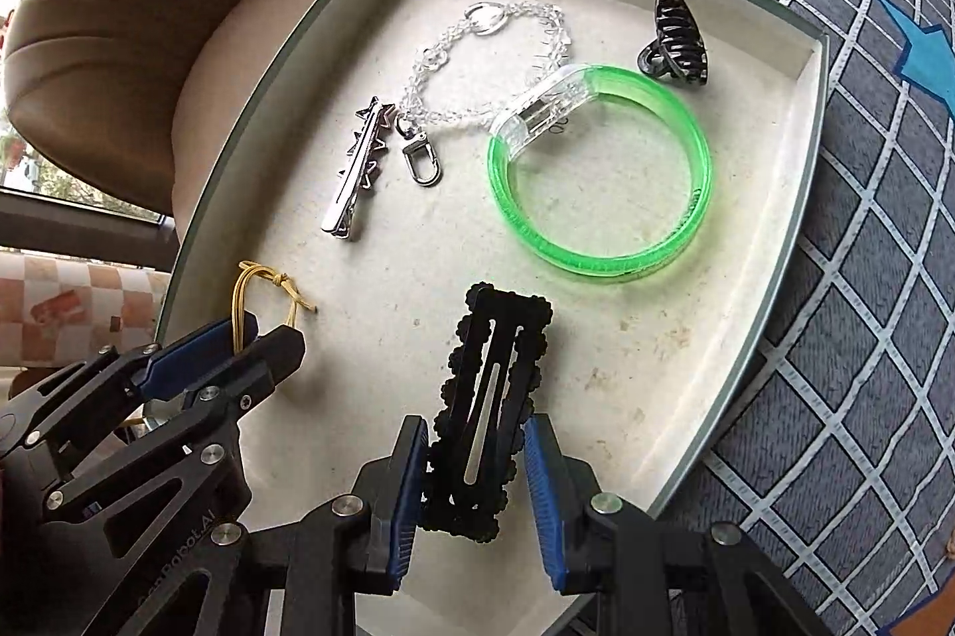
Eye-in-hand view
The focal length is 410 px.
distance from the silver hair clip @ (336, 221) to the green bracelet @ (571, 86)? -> Approx. 10.4 cm.
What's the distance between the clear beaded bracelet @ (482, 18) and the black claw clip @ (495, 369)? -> Approx. 15.3 cm.
